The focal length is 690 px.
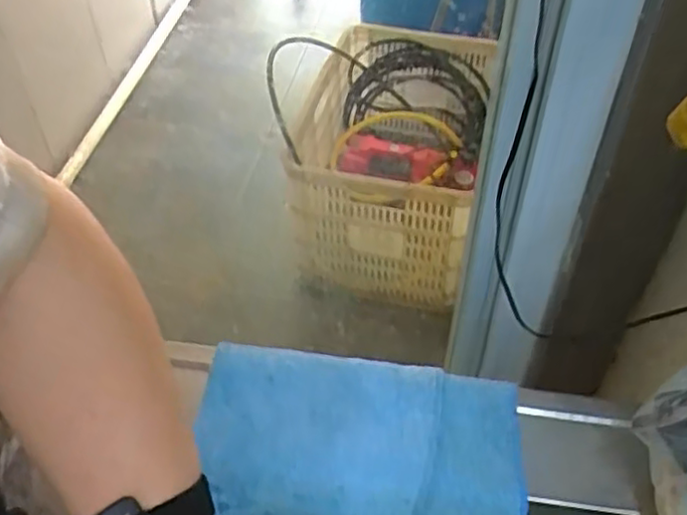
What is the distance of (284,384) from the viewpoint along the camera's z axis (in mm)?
502

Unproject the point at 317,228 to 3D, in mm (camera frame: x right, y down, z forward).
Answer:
(-60, -68, 1588)

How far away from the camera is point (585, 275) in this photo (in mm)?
613

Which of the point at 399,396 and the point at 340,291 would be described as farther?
the point at 340,291

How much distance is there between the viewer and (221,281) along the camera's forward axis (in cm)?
204.9

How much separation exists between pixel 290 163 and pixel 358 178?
19.3 centimetres

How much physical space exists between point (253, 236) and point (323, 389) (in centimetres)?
144.6

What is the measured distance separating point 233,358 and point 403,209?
2.981 ft

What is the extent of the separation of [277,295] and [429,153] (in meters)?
0.562

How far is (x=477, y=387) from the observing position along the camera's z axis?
19.75 inches

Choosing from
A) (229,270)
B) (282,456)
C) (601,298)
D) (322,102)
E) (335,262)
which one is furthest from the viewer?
(229,270)

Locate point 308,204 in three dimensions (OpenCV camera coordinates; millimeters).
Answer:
(-81, -124, 1601)

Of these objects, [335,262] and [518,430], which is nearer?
[518,430]

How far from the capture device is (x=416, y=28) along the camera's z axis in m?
1.732

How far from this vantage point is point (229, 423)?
484mm

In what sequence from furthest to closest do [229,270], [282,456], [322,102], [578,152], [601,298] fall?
[229,270], [322,102], [601,298], [578,152], [282,456]

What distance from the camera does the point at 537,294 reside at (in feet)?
2.073

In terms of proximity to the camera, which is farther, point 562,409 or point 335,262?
point 335,262

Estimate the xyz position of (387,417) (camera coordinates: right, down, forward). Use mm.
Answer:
(31, 112, 483)

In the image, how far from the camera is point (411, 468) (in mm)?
462

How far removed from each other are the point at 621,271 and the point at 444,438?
0.245 metres

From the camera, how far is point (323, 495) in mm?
476

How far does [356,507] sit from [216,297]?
5.353ft
